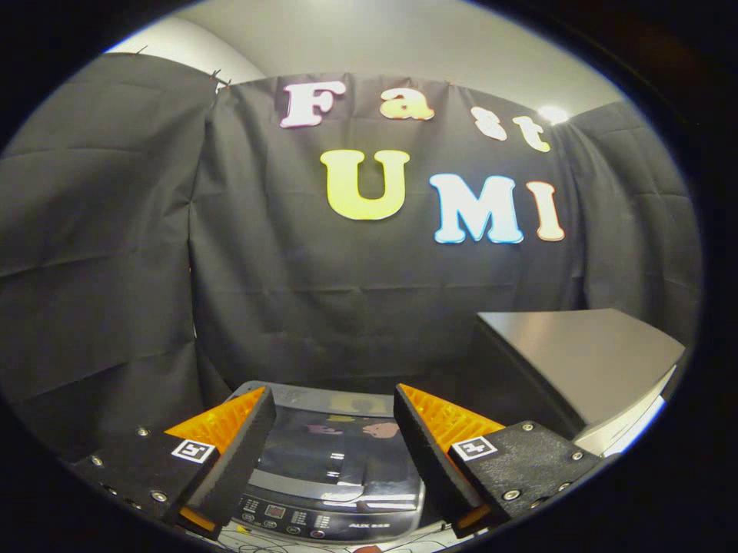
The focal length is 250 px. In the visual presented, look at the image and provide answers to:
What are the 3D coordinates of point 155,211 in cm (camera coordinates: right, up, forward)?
(-66.4, 25.2, 56.0)

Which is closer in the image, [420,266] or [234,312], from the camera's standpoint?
[234,312]

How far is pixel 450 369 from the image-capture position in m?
0.945

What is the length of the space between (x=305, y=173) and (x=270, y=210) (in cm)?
21.2

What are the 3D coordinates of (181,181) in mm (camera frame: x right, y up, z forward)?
(-647, 404, 651)

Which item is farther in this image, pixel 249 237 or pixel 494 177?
pixel 494 177

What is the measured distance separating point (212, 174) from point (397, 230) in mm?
741

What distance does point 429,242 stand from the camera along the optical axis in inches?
36.14

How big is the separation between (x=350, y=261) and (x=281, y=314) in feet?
1.079

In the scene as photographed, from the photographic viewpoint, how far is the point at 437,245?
0.918m

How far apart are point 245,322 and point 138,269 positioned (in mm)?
431

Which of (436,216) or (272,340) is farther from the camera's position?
(436,216)

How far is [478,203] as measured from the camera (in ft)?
2.963

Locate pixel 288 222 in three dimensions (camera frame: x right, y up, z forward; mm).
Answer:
(-281, 224, 845)

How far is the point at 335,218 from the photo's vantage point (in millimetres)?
885

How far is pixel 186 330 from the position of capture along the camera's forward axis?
0.659 metres

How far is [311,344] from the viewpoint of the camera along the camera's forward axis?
34.37 inches

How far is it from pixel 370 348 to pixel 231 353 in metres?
0.530

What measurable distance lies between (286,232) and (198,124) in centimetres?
71.8

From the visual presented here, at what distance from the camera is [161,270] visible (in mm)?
580

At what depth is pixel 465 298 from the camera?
0.926 metres
